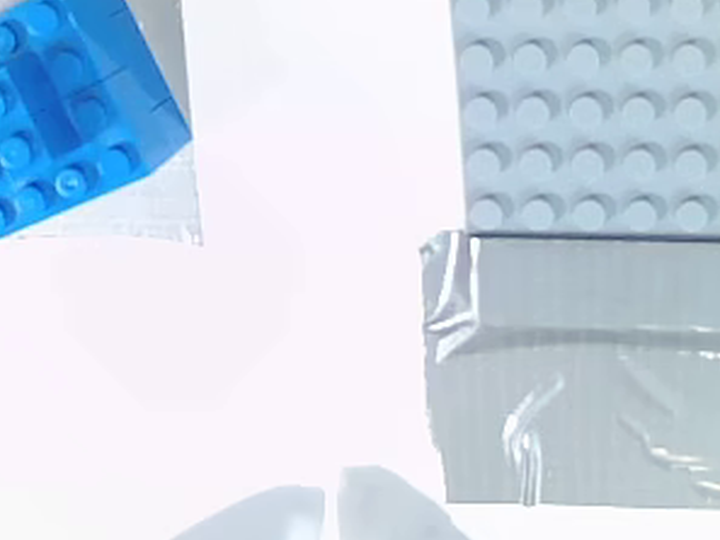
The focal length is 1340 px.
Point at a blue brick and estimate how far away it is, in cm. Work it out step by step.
Location: (52, 110)
Edges: (3, 14), (94, 196)
Apparent span = sqrt((94 - 3)^2 + (196 - 14)^2) = 203 px
True span: about 3.1 cm
Depth = focal length * true span / apparent span = 1340 * 3.1 / 203 = 20.5 cm
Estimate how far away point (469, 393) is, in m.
0.216
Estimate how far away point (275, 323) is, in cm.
22.3
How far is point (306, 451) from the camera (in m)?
0.231
